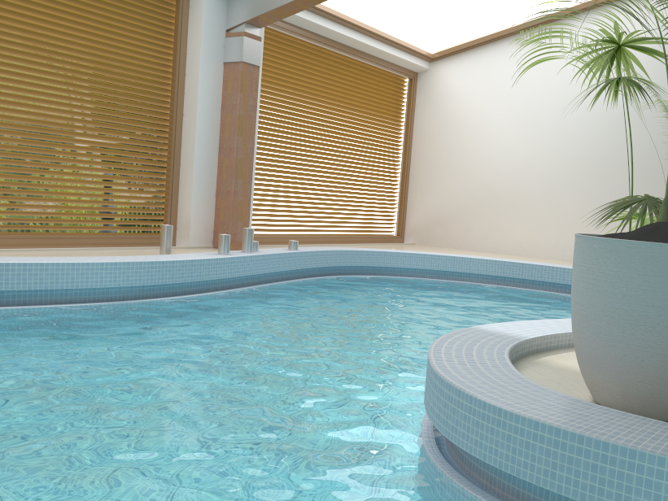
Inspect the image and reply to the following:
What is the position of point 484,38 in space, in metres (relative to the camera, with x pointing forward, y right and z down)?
(11.79, 2.47, -3.47)

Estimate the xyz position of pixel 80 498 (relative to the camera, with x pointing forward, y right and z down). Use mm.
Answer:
(2210, -769, 756)

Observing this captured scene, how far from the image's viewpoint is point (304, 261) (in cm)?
831

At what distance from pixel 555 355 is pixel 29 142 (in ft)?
18.6

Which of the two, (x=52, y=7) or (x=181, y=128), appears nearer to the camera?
(x=52, y=7)

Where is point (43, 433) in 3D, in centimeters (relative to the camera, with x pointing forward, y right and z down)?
(276, -110, 69)

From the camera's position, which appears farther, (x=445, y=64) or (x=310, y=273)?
(x=445, y=64)

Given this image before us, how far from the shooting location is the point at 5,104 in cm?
700

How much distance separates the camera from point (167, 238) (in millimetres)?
7104

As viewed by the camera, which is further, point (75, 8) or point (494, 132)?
point (494, 132)

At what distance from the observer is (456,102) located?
12.3 meters

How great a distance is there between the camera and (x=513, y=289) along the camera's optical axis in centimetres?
892

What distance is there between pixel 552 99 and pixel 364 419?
9263mm

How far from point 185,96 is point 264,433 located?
244 inches

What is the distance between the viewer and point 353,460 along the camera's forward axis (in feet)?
8.80

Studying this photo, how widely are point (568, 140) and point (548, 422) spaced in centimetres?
971

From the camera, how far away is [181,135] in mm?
8434

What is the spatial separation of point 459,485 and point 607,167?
932 cm

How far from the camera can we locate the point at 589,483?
2087 mm

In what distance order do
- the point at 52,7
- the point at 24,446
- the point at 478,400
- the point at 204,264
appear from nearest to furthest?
the point at 478,400 < the point at 24,446 < the point at 204,264 < the point at 52,7

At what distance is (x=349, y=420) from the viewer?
3164 mm

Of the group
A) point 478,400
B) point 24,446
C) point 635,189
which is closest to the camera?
point 478,400

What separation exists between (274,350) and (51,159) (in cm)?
417
